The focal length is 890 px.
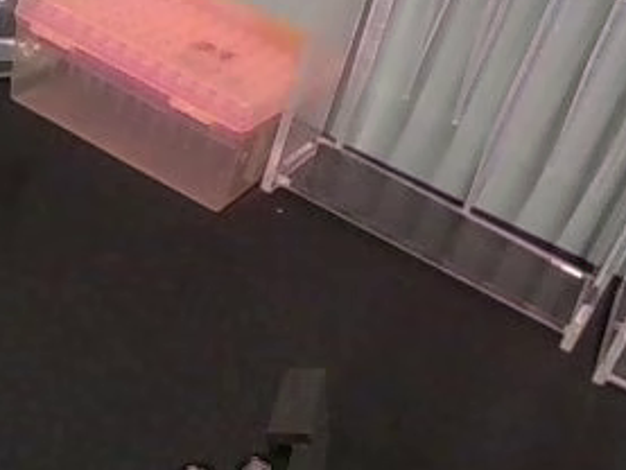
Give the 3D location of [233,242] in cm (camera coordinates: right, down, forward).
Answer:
(-3.1, 0.2, 37.8)

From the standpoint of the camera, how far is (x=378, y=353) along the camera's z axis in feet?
1.141

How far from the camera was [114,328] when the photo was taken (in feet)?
1.073

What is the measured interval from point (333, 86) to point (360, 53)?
0.069 ft

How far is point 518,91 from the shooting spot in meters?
0.405

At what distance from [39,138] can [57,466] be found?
16.6 cm

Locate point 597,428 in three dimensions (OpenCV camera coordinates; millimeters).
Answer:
(110, 75, 342)

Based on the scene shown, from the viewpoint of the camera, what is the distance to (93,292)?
1.109 ft

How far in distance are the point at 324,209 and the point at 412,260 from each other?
47 millimetres

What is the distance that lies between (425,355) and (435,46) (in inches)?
5.88

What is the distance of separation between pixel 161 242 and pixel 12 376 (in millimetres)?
84

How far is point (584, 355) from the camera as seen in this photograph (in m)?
0.374

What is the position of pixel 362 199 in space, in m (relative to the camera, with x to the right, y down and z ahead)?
(0.024, -0.016, 0.416)

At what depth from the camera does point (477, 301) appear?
387mm

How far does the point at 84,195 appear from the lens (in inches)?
14.90

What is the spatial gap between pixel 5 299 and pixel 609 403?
0.746ft

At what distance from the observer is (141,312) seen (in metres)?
0.336

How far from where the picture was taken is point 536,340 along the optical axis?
1.230 feet
